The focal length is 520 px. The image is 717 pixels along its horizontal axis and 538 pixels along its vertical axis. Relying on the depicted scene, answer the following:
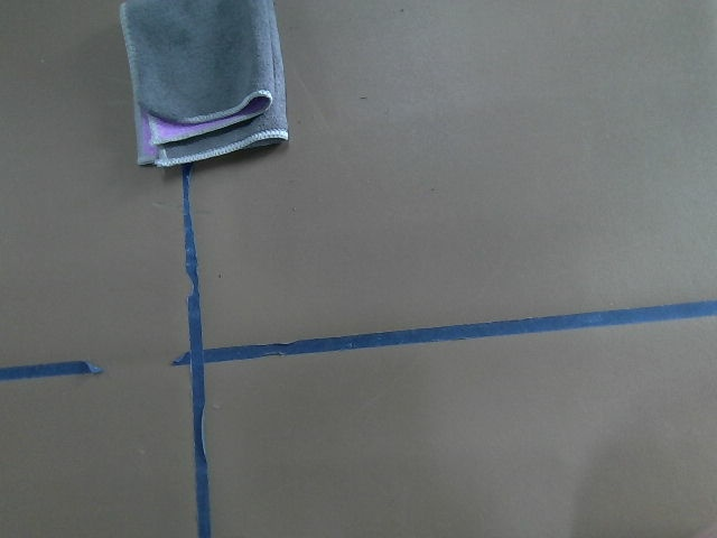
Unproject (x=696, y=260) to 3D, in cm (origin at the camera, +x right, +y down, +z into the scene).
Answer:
(22.4, -0.4, 34.4)

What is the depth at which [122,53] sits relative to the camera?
0.416 metres

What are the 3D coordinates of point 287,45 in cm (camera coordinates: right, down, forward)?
(-5.6, -17.0, 39.7)

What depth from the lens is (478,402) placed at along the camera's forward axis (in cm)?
35.1

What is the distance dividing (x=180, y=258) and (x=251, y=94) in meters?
0.131

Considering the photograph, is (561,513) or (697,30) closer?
(561,513)

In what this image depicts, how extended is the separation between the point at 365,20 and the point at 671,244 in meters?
0.271

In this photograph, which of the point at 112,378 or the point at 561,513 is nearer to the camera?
the point at 561,513

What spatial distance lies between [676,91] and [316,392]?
327mm

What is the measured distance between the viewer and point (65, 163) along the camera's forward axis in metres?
0.411

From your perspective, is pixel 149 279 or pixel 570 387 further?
pixel 149 279

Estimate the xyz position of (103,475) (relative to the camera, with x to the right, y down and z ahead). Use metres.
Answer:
(-0.187, 0.152, 0.378)

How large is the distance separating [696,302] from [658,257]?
0.123 feet

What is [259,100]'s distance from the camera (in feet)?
1.222

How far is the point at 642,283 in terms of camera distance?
347 millimetres

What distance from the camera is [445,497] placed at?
0.347m

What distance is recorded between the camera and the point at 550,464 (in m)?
0.341

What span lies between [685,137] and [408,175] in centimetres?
19.0

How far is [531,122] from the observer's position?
0.368 meters

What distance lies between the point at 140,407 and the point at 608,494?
328 millimetres

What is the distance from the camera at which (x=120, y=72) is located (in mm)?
414
